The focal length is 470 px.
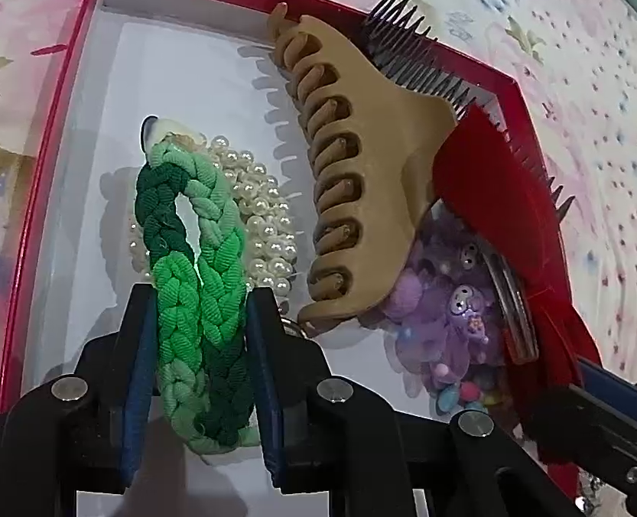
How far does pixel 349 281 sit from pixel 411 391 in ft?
0.192

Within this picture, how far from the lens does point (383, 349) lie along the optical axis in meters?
0.170

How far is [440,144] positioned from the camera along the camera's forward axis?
0.165 metres

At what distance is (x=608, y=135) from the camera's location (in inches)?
14.20

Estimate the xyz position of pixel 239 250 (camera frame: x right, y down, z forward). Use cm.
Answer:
(-2.0, -0.2, 12.0)

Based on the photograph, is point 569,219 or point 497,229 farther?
point 569,219

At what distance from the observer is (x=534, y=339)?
150 mm

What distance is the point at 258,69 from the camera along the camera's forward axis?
0.576 feet

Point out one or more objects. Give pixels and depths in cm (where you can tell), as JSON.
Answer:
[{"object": "pearl bracelet", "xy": [264, 212]}, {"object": "red box", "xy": [46, 167], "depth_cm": 11.0}, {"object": "green braided hair tie", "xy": [195, 281]}]

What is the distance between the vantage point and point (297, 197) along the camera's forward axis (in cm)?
16.8

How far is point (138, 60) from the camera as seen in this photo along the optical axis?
15.1cm

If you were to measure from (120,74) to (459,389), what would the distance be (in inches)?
6.82

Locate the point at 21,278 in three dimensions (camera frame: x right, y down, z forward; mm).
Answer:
(-67, 7, 92)

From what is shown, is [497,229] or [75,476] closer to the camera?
[75,476]

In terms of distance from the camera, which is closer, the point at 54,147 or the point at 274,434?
the point at 274,434

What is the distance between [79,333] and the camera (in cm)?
12.0

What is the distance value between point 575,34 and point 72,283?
487 mm

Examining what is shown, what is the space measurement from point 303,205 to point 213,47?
2.82 inches
